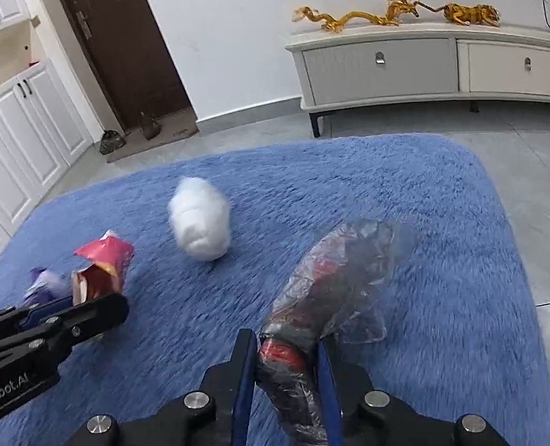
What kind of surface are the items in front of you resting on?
A blue, fabric-like surface
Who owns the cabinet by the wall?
I can't tell from the photo who owns it.
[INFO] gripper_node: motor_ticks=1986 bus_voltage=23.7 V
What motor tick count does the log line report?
1986 ticks
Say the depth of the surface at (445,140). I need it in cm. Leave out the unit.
22.4
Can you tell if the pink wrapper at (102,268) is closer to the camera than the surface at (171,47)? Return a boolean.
true
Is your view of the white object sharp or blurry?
Somewhat blurry
